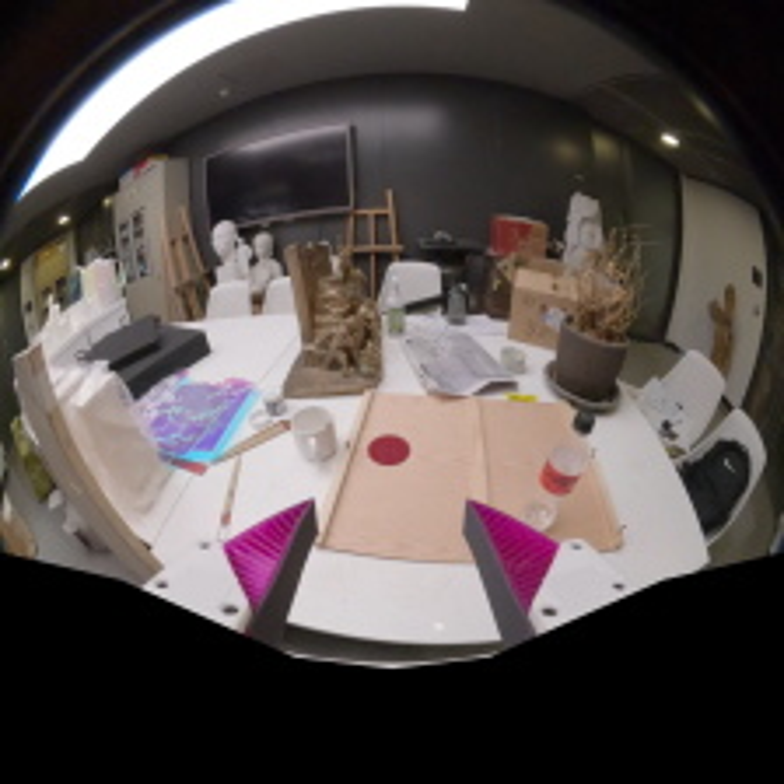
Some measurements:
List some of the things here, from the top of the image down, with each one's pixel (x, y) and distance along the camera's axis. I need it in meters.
- cardboard box: [509, 232]; 1.940 m
- potted dried plant: [610, 281]; 0.653 m
- white chair: [418, 281]; 1.967 m
- cardboard box: [544, 295]; 0.953 m
- white chair: [225, 299]; 1.841 m
- white chair: [278, 299]; 1.707 m
- plastic bottle: [397, 313]; 1.056 m
- brown sculpture: [341, 327]; 0.801 m
- black box: [180, 348]; 0.923 m
- newspaper: [446, 358]; 0.962 m
- colorful purple blue picture: [187, 418]; 0.679 m
- white mug: [309, 428]; 0.651 m
- plastic bottle: [568, 460]; 0.365 m

